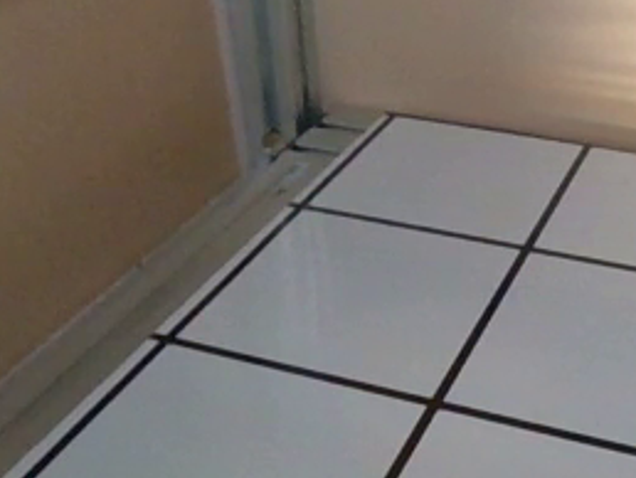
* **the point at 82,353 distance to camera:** 34.6 cm
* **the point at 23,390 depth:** 33.1 cm
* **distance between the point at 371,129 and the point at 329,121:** 5.8 cm
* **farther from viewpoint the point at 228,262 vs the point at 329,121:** the point at 329,121
